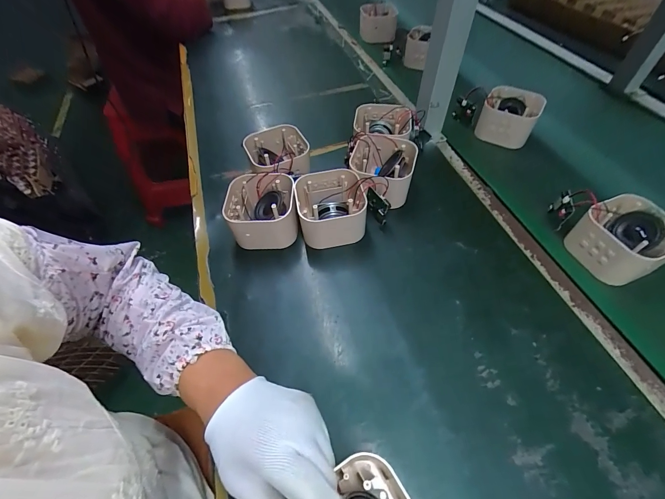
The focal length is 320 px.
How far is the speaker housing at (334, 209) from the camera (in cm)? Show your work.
Opposite edges: (330, 169), (330, 248)
Real span ≈ 10.8 cm
Span in the image = 248 − 169 = 79 px
Depth = focal length × real span ÷ span in the image = 320 × 10.8 ÷ 79 = 43.7 cm
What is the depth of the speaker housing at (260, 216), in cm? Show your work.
Opposite edges: (259, 173), (259, 250)
Real span ≈ 10.6 cm
Span in the image = 250 − 173 = 77 px
Depth = focal length × real span ÷ span in the image = 320 × 10.6 ÷ 77 = 44.1 cm
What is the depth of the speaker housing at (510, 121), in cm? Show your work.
Opposite edges: (520, 88), (498, 146)
Real span ≈ 10.9 cm
Span in the image = √((520 − 498)² + (146 − 88)²) = 62 px
Depth = focal length × real span ÷ span in the image = 320 × 10.9 ÷ 62 = 56.3 cm
